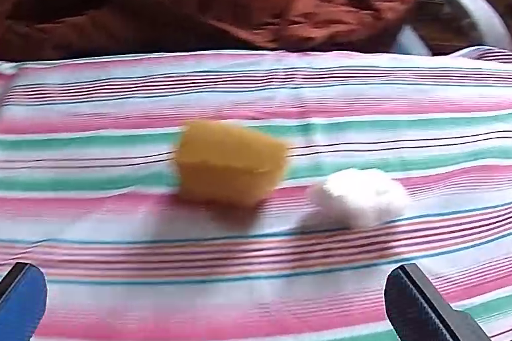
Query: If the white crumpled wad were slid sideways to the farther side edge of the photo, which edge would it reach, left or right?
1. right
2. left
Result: 2.
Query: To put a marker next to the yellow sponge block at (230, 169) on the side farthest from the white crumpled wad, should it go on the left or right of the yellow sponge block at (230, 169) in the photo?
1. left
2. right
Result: 1.
